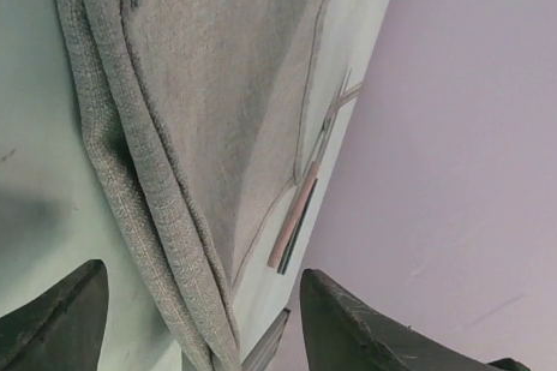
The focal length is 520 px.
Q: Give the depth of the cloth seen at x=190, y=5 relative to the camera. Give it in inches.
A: 7.1 inches.
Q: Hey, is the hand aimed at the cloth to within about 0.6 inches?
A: No.
